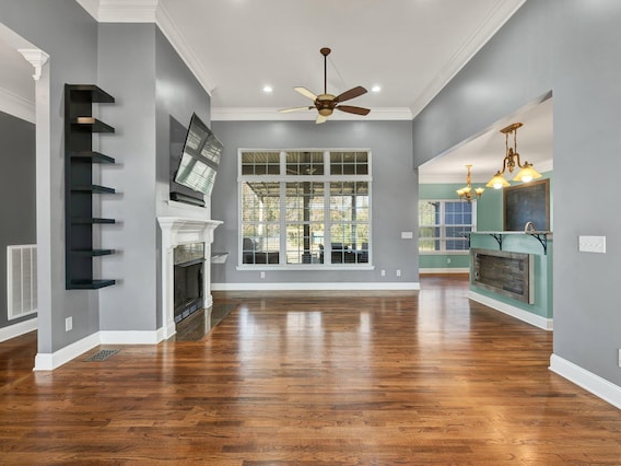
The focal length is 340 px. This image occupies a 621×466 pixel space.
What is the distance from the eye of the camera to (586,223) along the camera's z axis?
2.55 m

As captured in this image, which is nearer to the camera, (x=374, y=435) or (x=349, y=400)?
(x=374, y=435)

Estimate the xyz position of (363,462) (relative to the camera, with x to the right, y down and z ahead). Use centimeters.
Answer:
(27, 119, 178)

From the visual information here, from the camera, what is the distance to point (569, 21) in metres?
2.68

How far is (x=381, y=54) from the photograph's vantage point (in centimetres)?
458

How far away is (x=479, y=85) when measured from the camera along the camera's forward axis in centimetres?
409

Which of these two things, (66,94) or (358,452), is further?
(66,94)

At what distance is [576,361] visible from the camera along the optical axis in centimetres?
268

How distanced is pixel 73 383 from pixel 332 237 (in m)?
4.87

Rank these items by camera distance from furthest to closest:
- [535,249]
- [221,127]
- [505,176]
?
[505,176], [221,127], [535,249]

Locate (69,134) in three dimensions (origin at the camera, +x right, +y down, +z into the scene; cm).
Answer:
(-218, -89, 309)

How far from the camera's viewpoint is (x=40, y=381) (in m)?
2.74

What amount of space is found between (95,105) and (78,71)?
0.33 m

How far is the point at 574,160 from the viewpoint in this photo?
265 centimetres

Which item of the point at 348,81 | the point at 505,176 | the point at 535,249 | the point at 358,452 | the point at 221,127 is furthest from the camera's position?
the point at 505,176

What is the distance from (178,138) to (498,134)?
512 centimetres

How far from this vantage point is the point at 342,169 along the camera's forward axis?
685 centimetres

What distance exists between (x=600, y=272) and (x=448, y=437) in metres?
1.59

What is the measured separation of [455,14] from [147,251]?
4.17 meters

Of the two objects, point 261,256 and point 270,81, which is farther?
point 261,256

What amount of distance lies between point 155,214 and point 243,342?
1.64 meters

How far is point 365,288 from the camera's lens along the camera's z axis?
6723 millimetres

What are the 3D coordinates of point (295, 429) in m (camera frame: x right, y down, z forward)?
(-0.09, 1.19, 2.08)
